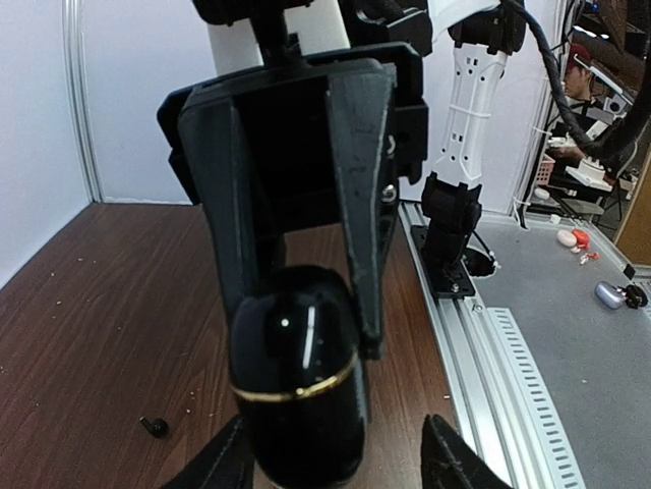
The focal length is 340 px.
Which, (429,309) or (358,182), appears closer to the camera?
(358,182)

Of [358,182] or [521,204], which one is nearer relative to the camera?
[358,182]

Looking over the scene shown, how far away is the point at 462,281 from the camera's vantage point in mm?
498

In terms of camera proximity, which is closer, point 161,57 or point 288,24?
point 288,24

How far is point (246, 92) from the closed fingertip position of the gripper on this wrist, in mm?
107

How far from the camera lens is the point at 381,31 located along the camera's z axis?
169 millimetres

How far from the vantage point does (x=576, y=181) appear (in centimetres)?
104.6

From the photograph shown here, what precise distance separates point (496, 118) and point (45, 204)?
3.141ft

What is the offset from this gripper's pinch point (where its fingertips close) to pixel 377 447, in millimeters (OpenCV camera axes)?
(40, 129, 196)

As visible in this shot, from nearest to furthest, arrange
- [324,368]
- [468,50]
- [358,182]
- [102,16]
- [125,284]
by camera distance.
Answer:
[324,368] → [358,182] → [468,50] → [125,284] → [102,16]

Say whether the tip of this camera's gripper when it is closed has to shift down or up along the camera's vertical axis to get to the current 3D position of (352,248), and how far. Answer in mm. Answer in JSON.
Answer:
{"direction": "up", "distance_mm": 55}

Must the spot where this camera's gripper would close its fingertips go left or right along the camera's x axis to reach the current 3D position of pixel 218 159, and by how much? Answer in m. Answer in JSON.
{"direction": "left", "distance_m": 0.033}

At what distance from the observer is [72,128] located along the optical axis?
23.19 inches

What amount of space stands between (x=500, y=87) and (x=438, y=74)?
137mm

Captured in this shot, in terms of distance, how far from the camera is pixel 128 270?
475 mm

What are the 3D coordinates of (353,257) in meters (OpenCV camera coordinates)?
(0.004, 0.000, 0.075)

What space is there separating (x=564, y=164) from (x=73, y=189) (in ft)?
5.070

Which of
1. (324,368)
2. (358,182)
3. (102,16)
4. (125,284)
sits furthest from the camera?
(102,16)

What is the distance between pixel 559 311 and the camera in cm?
46.1

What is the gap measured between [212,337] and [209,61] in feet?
1.697

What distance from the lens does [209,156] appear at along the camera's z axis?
0.090 m

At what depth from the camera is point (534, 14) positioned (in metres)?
0.476

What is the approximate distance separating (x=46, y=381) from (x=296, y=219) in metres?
0.394

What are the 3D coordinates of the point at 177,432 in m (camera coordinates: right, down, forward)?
(-0.152, 0.172, 0.279)

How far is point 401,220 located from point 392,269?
0.172 m

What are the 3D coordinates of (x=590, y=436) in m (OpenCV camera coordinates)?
(0.295, 0.208, 0.279)

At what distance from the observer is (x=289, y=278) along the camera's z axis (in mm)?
64
